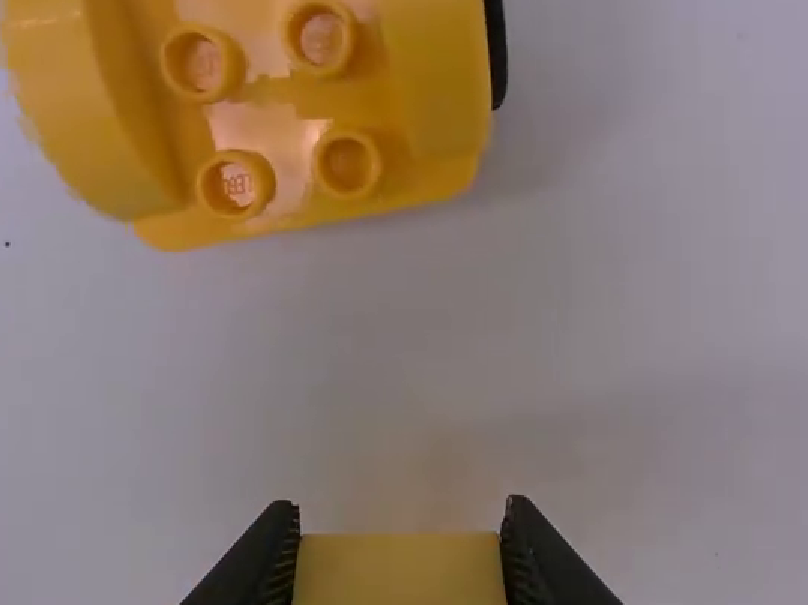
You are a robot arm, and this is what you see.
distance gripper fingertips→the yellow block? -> about 1.4 cm
